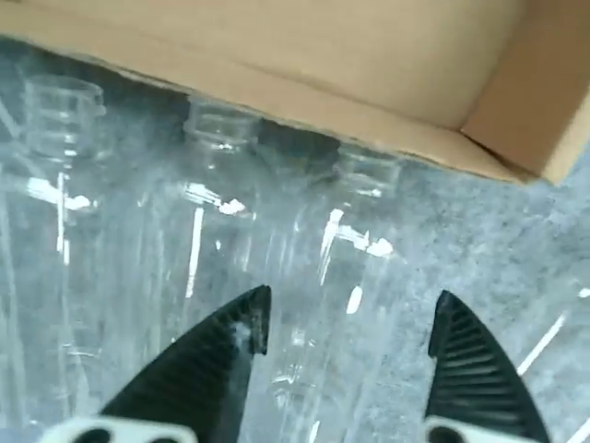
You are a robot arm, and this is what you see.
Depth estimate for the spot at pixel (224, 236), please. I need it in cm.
Around 14.7cm.
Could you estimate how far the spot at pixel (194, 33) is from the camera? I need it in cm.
Around 12.0cm.
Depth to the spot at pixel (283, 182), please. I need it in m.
Around 0.138m.
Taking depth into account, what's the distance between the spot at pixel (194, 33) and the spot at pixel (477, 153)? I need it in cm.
Around 8.5cm.
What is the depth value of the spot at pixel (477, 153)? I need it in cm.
Around 10.5cm.
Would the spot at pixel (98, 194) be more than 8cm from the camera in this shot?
Yes.
